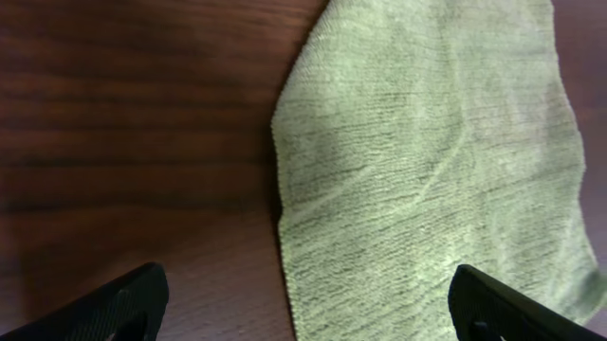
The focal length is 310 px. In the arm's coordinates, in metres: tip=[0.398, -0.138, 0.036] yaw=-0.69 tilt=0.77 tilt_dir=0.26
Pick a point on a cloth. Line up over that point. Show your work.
Cloth: at (429, 141)
Spot straight below the gripper: (250, 260)
Error right in the image ≈ 0.118 m
Error up in the image ≈ 0.068 m
Image right, in the arm's axes = (cos(yaw), sin(yaw)) = (cos(-0.69), sin(-0.69)) = (0.771, -0.637)
Image up, in the arm's axes = (-sin(yaw), cos(yaw)) = (0.637, 0.771)
Move = error right × image right + error up × image up = 0.118 × (0.771, -0.637) + 0.068 × (0.637, 0.771) = (0.134, -0.023) m
Target = tip + move = (0.398, -0.138) + (0.134, -0.023) = (0.532, -0.161) m
Length of the move = √(0.134² + (-0.023)²) = 0.136 m
Lined up already (within 0.02 m)? 0.136 ≥ 0.02, so no
